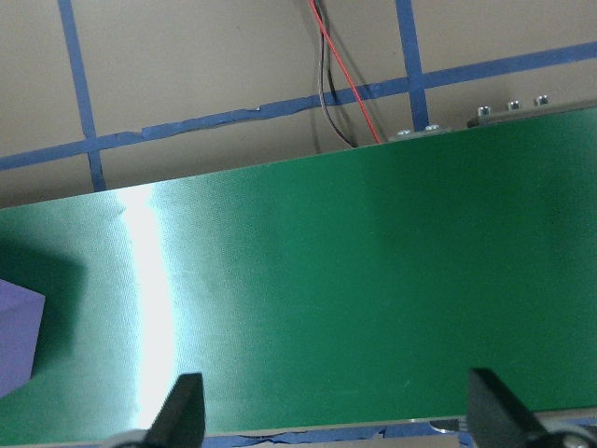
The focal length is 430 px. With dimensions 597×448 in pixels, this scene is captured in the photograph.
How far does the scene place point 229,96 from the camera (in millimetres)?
302

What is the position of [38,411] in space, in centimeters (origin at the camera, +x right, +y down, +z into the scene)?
(-16.4, 11.7, 26.7)

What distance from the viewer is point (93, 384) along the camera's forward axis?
26.1cm

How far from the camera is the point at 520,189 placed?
21.6 centimetres

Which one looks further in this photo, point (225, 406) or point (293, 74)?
point (293, 74)

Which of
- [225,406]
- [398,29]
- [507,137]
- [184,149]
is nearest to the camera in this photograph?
[507,137]

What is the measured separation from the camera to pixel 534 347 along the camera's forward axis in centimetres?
22.1

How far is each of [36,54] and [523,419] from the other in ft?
1.23

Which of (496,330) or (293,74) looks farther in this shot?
(293,74)

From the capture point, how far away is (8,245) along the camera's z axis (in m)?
0.26

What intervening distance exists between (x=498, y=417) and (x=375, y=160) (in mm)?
136

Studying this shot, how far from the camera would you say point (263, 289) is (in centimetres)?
24.0

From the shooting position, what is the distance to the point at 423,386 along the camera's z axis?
0.23 meters

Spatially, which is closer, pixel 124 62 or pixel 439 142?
pixel 439 142

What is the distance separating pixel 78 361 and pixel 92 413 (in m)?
0.03

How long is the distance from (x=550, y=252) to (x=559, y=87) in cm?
12.0

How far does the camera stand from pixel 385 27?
28.2cm

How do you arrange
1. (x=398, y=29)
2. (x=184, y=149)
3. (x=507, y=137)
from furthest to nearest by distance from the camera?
(x=184, y=149)
(x=398, y=29)
(x=507, y=137)

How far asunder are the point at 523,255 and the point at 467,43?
0.471 ft

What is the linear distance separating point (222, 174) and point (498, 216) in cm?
14.6

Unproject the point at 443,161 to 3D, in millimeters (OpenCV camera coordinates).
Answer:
(72, -32, 219)

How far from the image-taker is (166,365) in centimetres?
25.2

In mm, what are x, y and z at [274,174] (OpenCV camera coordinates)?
(-15, -26, 232)
